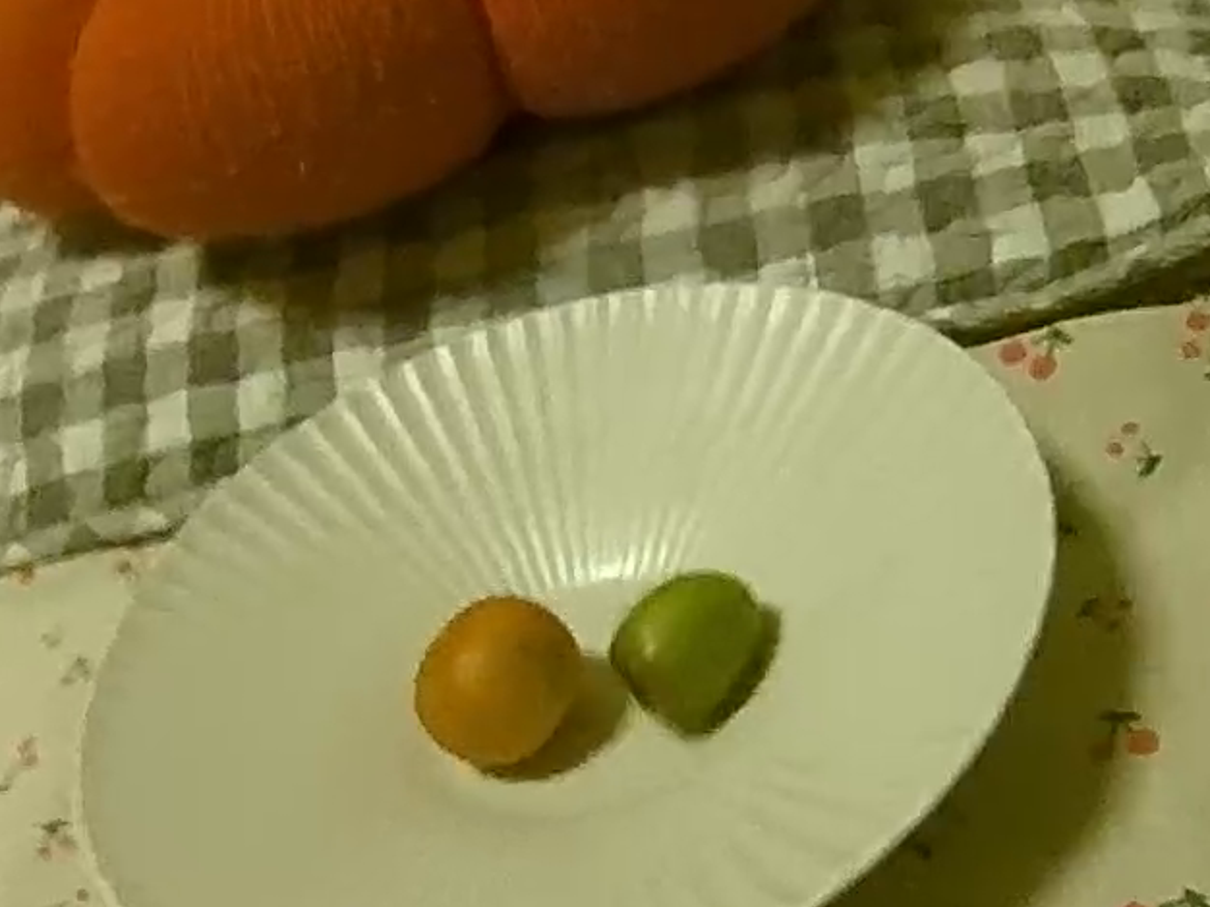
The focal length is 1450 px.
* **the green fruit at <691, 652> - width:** 3.3 centimeters
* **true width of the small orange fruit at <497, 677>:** 3.2 centimeters
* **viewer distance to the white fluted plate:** 32.6 centimeters
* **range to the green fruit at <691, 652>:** 29.7 centimeters
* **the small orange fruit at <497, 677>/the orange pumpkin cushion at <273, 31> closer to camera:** the small orange fruit
